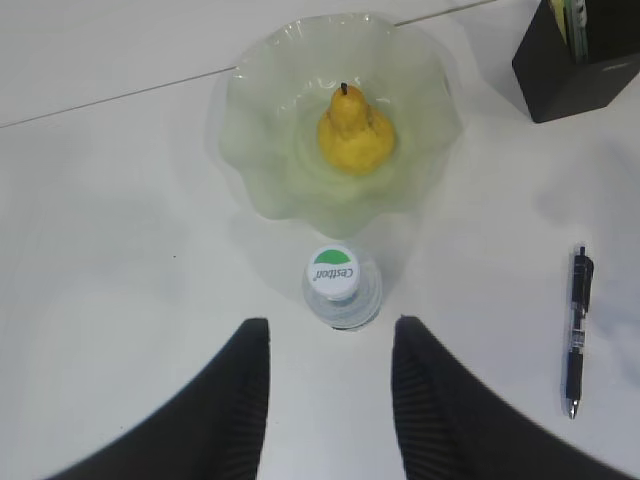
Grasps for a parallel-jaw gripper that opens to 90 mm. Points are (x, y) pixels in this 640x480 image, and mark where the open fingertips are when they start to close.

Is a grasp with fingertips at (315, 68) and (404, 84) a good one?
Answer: No

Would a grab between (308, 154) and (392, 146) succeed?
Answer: No

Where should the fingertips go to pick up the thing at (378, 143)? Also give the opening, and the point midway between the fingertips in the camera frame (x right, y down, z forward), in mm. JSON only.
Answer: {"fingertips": [[308, 119], [392, 117]], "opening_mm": 75, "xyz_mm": [26, -94, 439]}

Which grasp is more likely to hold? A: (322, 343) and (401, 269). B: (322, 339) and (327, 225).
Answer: B

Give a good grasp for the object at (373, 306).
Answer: [[297, 309], [382, 263]]

